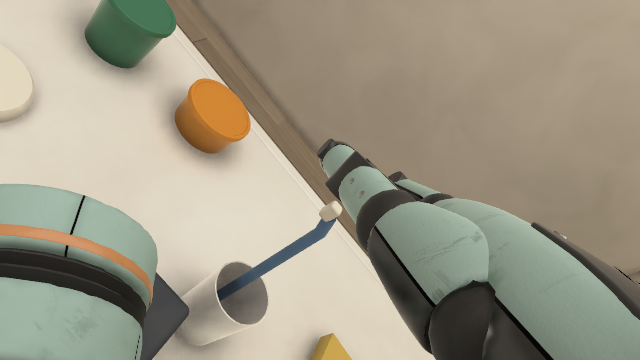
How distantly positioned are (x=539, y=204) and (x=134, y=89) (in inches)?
84.17

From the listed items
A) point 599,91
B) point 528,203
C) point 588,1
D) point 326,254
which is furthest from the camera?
point 528,203

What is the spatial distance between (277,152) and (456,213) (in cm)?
69.2

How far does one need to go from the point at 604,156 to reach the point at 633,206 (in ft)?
0.97

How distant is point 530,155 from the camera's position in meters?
2.14

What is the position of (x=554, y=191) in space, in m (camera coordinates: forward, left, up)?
(2.181, -1.159, -0.057)

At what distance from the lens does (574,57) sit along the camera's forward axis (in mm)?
1910

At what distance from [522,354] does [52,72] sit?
23.43 inches

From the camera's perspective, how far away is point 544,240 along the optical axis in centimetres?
8.1

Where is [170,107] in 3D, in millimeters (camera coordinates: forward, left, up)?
(641, 217, 105)

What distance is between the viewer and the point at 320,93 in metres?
2.35

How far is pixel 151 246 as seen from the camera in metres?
0.17

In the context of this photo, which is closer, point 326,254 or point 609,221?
point 326,254

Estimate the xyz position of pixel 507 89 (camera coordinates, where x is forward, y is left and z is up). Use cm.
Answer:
(205.0, -87.1, 42.0)

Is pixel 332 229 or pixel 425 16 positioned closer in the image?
pixel 332 229

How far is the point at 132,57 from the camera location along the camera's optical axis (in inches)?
23.44

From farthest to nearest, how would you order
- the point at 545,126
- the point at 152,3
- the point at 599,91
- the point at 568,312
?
1. the point at 545,126
2. the point at 599,91
3. the point at 152,3
4. the point at 568,312

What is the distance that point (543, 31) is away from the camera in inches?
75.01

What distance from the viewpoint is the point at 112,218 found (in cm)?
15.1

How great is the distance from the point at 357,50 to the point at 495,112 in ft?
2.40

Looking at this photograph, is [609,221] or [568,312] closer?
[568,312]

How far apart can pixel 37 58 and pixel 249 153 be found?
0.32 meters

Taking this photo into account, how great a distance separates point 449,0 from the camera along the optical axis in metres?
1.97
